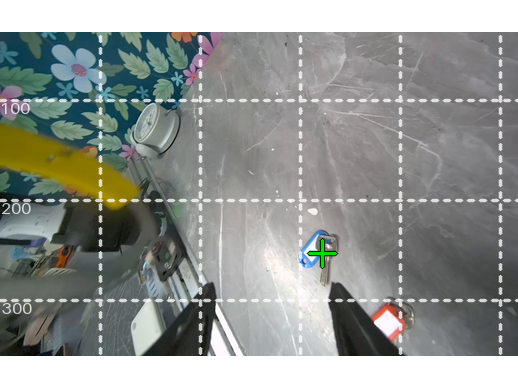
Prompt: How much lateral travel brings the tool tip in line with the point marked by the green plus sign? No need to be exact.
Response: The left/right gap between the gripper fingers and the point marked by the green plus sign measures 0.06m to the right.

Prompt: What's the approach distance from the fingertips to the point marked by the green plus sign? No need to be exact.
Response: The forward distance from the fingertips along the gripper's pointing direction to the point marked by the green plus sign is 0.10m.

